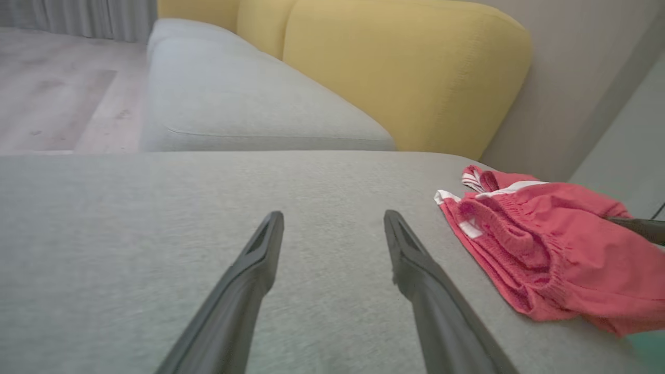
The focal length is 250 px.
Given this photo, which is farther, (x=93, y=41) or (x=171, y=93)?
(x=93, y=41)

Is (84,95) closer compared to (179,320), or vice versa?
(179,320)

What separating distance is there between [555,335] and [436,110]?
57.2cm

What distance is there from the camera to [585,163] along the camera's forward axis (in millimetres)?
671

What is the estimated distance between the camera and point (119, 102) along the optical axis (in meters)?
1.234

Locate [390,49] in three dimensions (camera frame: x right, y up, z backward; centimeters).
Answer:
(16.8, 43.3, -72.5)

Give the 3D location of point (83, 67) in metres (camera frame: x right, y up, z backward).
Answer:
(-1.638, 0.865, -1.571)

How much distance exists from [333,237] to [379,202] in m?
0.081

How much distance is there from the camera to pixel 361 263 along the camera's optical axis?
184 mm

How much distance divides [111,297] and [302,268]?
10.2 centimetres

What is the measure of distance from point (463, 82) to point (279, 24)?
1.220 meters

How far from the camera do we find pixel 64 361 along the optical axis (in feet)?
0.323

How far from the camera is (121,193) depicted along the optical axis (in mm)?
192

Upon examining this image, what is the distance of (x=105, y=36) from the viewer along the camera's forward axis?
2.445m

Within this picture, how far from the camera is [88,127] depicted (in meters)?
0.976

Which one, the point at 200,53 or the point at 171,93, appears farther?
the point at 200,53

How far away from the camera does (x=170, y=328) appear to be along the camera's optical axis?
0.395 feet

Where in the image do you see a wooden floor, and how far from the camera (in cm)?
(51, 94), 114.9 cm
